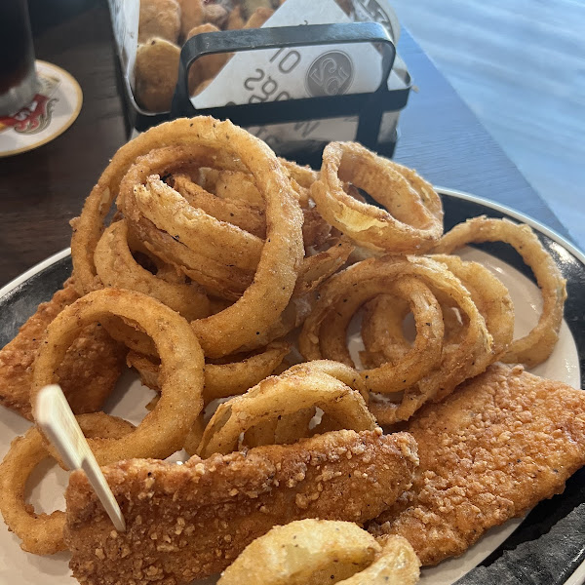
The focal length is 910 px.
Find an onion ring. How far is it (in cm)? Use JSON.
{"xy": [274, 246], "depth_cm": 37.4}
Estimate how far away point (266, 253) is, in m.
0.374
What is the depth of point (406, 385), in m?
0.390
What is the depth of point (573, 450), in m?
0.363
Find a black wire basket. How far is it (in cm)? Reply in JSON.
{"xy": [292, 108], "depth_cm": 53.5}
